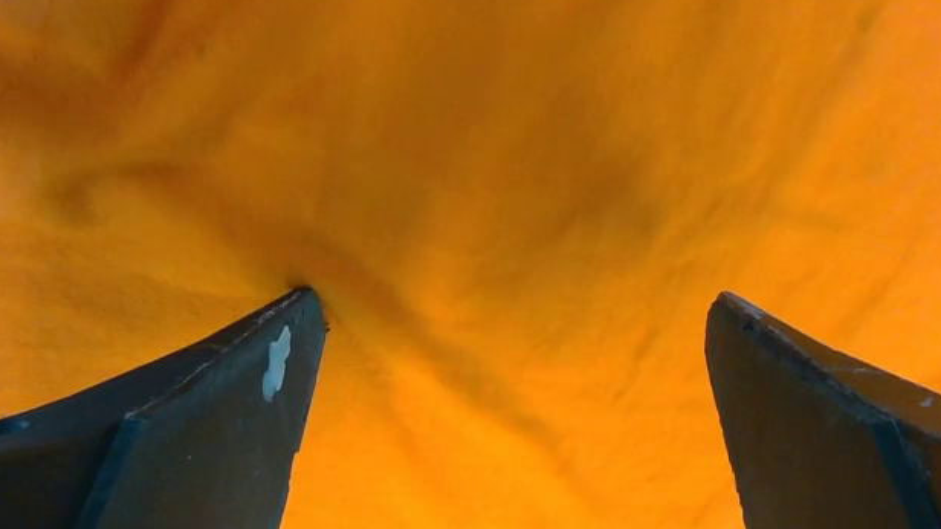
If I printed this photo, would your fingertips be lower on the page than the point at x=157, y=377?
no
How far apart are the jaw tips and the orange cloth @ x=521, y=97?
4.7 centimeters
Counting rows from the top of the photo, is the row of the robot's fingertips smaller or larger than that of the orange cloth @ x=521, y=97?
larger
